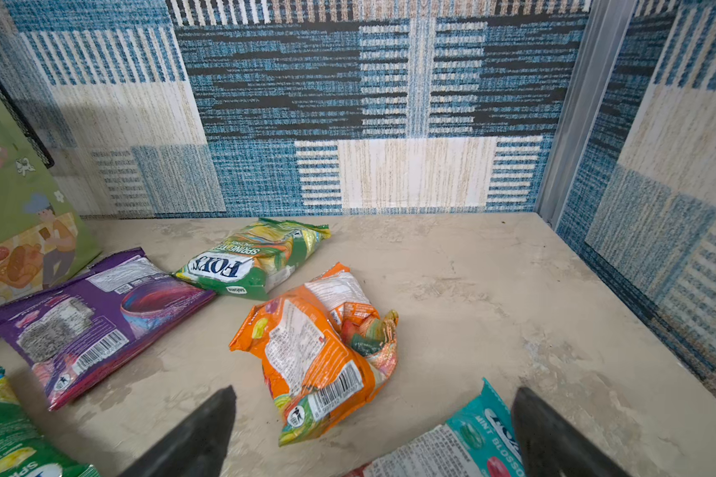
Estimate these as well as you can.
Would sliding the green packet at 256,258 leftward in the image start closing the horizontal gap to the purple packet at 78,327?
yes
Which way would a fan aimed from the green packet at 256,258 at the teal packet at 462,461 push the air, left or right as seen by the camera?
right
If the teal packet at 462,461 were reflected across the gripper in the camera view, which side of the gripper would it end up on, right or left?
left
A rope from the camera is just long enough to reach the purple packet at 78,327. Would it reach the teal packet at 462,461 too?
yes
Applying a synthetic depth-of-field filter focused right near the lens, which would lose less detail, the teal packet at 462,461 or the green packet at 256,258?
the teal packet
